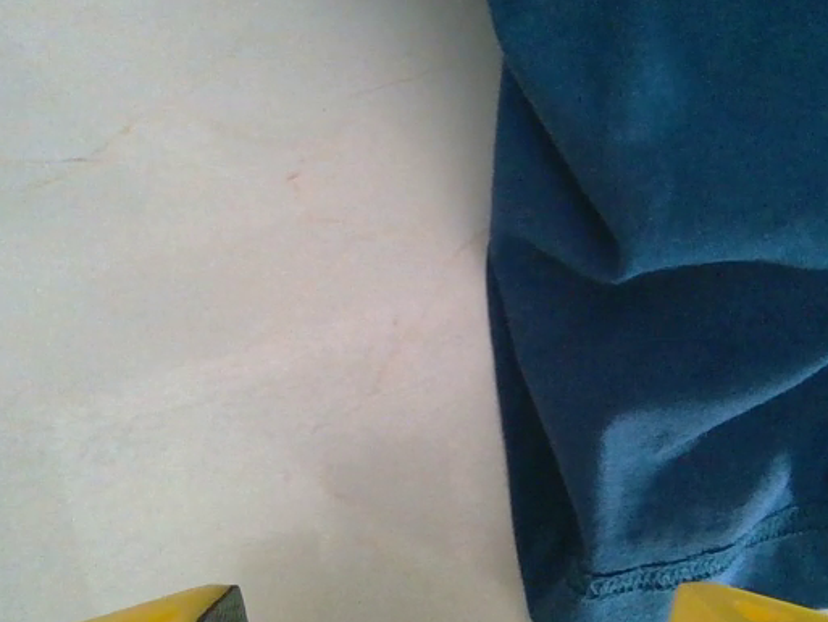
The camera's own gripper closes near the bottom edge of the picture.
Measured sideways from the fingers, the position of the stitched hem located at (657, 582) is 43 millimeters to the right.
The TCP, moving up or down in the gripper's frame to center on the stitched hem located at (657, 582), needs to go 25 millimeters down.
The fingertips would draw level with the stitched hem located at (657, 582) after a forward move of 34 millimeters.
